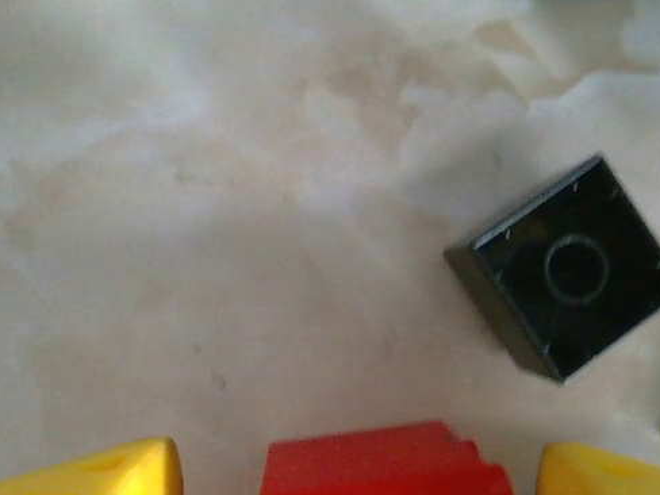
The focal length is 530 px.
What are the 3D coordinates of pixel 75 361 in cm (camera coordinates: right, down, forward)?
(-5.4, 2.4, 11.3)

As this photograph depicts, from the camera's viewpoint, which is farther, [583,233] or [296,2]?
[296,2]

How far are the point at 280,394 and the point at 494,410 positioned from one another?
0.158 ft

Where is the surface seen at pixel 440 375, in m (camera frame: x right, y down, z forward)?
(0.025, 0.029, 0.117)

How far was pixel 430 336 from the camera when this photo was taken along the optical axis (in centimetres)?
11.7

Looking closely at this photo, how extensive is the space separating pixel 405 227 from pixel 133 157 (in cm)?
6.1

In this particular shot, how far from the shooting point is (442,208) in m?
0.120

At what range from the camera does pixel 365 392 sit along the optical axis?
0.379 feet

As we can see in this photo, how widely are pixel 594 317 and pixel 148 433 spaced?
3.69 inches

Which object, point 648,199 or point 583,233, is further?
point 648,199

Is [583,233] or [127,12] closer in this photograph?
[583,233]

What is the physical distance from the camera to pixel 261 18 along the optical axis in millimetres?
121

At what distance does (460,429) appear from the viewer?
116mm

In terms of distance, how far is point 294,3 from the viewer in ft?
0.398

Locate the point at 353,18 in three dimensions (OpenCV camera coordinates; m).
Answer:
(0.005, -0.051, 0.122)

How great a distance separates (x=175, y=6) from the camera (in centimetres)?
12.0

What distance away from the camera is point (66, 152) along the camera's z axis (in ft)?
0.382

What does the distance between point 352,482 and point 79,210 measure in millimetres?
79

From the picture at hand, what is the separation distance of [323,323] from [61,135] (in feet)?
0.226

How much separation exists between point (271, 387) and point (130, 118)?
65mm

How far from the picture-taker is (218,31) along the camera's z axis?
0.394 feet
